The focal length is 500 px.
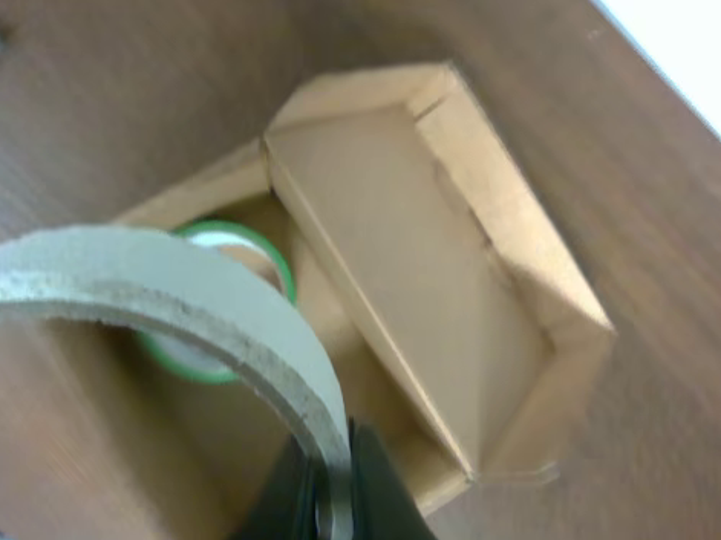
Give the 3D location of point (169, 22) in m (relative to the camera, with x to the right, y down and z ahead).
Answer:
(-0.139, -0.180, 0.351)

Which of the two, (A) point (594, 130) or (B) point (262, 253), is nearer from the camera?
(B) point (262, 253)

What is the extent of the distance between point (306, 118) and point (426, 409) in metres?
0.169

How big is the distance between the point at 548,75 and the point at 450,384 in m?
0.252

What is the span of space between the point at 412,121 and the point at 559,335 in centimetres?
18.4

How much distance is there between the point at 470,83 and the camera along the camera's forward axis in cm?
36.9

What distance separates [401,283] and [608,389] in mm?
189

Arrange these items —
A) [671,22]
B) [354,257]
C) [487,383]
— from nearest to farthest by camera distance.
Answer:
[354,257] < [487,383] < [671,22]

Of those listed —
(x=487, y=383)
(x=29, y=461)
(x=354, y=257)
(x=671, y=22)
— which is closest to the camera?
(x=354, y=257)

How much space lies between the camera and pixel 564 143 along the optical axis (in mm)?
373

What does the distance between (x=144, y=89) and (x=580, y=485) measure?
414 millimetres

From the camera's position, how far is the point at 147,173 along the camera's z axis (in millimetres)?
339

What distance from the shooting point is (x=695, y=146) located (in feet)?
1.256

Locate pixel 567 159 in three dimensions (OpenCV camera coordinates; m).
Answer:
(0.151, -0.081, 0.372)

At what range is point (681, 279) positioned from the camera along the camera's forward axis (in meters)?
0.372

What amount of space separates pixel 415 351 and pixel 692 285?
0.244 m

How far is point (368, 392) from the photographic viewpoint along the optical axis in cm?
34.2

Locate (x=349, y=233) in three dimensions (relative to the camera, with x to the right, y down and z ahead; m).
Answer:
(-0.006, -0.020, 0.268)

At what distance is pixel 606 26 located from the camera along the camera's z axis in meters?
0.384

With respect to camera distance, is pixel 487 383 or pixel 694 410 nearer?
pixel 487 383

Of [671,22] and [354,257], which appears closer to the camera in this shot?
[354,257]

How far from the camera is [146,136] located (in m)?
0.342

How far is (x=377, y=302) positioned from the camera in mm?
259
